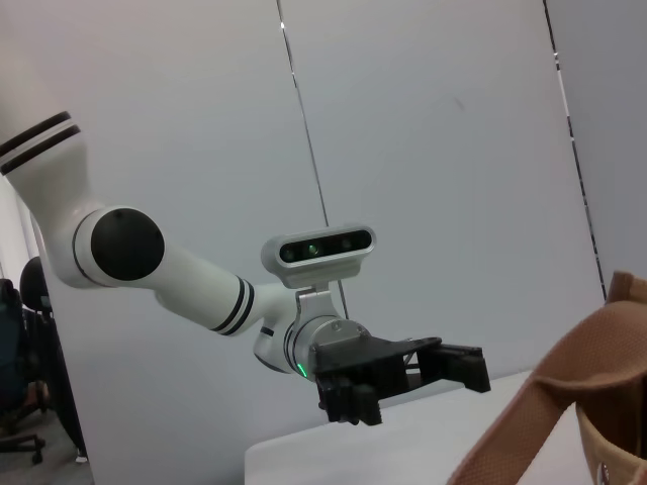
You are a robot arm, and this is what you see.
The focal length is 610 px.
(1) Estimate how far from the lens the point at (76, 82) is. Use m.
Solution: Roughly 0.837 m.
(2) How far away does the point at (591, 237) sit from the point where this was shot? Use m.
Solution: Roughly 0.955 m.
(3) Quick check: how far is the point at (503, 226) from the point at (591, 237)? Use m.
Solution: Roughly 0.143 m.
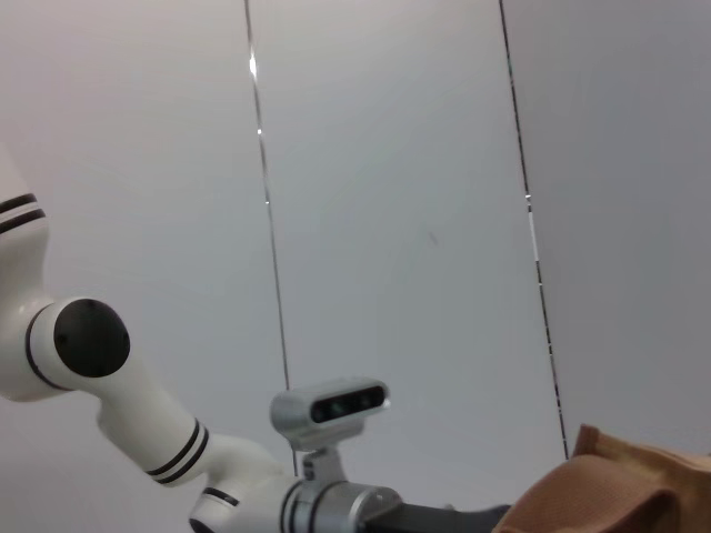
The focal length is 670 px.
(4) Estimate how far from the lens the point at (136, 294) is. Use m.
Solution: Roughly 0.865 m.
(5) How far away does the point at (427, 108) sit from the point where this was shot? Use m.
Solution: Roughly 0.984 m.
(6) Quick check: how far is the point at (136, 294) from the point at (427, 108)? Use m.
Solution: Roughly 0.483 m.
